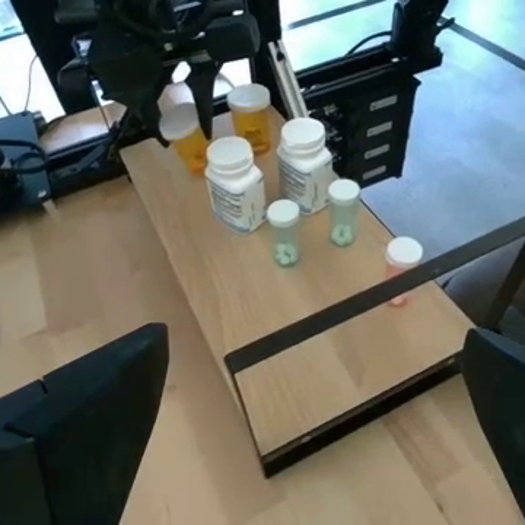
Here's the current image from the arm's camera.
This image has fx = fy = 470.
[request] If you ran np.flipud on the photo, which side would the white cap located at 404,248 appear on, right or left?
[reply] right
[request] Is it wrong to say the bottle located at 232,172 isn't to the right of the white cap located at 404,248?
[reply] no
